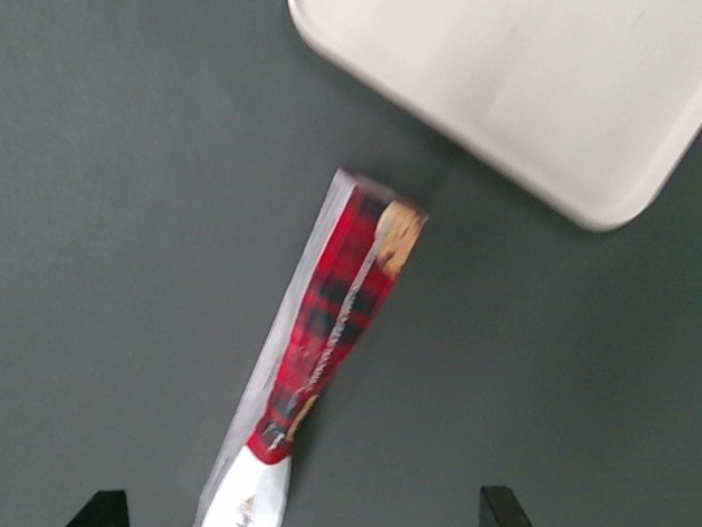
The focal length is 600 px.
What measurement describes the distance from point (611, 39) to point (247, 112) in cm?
22.2

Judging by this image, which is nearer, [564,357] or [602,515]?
[564,357]

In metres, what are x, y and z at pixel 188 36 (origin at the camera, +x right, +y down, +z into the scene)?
(-0.087, -0.120, 0.325)

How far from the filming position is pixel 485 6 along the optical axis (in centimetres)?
35.0

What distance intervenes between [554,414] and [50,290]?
34.7 centimetres

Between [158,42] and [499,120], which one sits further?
[499,120]

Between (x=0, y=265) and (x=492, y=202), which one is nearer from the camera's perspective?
(x=0, y=265)

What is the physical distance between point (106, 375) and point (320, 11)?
24.7cm

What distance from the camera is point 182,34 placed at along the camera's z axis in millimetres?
324

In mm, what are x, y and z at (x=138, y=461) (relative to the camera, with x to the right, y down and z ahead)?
(-138, 128, 380)

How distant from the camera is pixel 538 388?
0.426 metres

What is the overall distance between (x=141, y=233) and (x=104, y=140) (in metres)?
0.054

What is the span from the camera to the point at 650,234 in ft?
1.345

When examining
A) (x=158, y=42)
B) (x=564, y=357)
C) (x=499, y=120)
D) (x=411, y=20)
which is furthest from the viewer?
(x=564, y=357)

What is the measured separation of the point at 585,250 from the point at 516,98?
4.44 inches

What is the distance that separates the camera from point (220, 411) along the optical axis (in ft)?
1.256

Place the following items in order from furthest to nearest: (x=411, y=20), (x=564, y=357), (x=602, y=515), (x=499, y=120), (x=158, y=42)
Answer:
(x=602, y=515), (x=564, y=357), (x=499, y=120), (x=411, y=20), (x=158, y=42)

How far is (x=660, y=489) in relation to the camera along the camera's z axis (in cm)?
47.1

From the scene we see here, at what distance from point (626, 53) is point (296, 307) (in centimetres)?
25.3

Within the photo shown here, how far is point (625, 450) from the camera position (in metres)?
0.454

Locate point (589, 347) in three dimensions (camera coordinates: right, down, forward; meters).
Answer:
(0.169, 0.060, 0.425)

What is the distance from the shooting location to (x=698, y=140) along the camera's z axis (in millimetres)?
398

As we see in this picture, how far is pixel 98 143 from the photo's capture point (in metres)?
0.329
